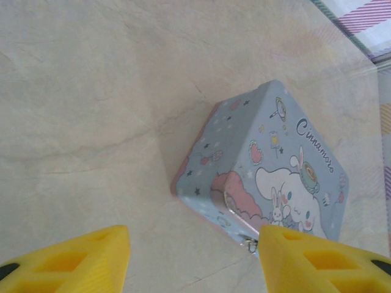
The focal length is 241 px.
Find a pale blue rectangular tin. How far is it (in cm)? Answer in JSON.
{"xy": [274, 153], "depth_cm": 20.1}
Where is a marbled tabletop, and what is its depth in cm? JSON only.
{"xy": [91, 91], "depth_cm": 19.1}
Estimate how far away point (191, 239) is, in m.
0.23
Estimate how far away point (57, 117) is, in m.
0.17
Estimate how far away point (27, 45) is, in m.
0.17
